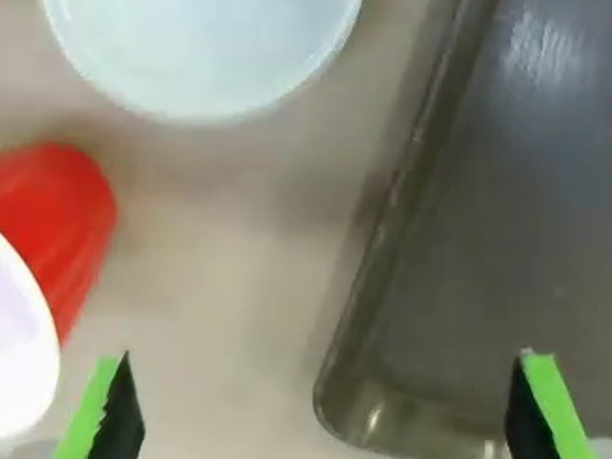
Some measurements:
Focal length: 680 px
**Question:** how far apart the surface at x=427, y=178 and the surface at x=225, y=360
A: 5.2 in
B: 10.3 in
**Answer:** A

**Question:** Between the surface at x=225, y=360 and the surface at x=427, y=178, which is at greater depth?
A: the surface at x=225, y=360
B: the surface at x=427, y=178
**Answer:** A

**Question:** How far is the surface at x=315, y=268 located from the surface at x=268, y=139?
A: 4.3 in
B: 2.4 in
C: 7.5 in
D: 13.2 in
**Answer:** B

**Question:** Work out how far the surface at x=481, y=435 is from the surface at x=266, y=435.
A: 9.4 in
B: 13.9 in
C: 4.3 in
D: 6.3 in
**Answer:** C

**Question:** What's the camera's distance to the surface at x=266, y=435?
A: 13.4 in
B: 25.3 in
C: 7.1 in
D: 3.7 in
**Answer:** A

